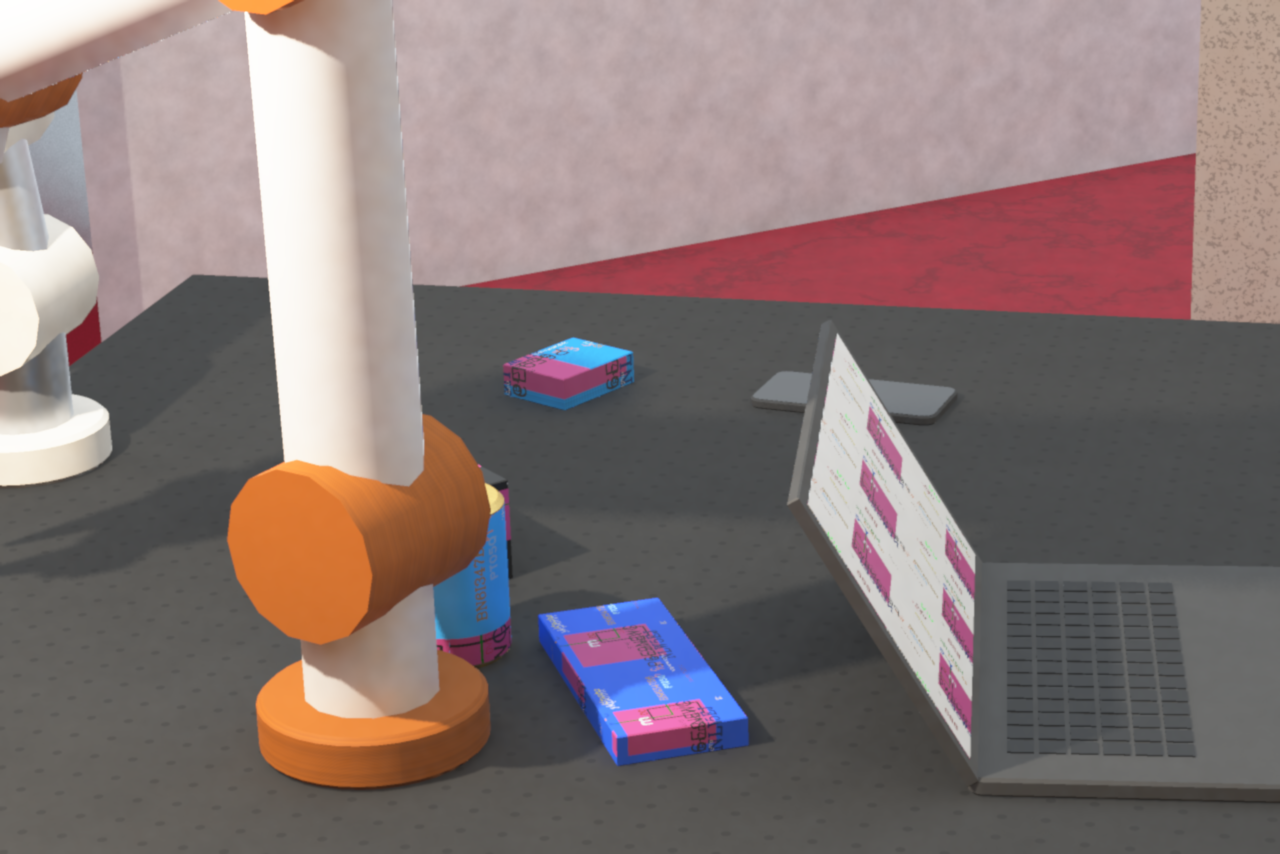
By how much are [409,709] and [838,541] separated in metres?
0.287

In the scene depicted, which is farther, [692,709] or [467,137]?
[467,137]

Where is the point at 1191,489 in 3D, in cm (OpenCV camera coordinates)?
(41.1, 4.7, 218.3)

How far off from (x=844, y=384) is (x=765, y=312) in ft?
2.313

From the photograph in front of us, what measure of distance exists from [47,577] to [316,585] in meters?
0.432

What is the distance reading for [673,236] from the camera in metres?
5.131

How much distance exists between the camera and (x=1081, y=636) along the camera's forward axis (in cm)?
190.8

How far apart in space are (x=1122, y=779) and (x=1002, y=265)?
3305 mm

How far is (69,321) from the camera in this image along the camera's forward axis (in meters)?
2.280

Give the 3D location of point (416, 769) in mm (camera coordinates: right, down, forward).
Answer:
(-134, 206, 1762)

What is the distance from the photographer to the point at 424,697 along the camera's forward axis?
1791 millimetres

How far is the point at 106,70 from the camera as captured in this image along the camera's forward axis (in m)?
4.562

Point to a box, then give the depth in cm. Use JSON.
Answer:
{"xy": [568, 373], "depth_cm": 239.8}

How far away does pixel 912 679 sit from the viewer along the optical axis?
1707mm

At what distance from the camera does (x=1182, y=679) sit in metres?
1.841

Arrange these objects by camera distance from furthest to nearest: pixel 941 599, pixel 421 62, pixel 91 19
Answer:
1. pixel 421 62
2. pixel 941 599
3. pixel 91 19

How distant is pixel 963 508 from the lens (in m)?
2.162

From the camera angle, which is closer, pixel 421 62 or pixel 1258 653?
pixel 1258 653
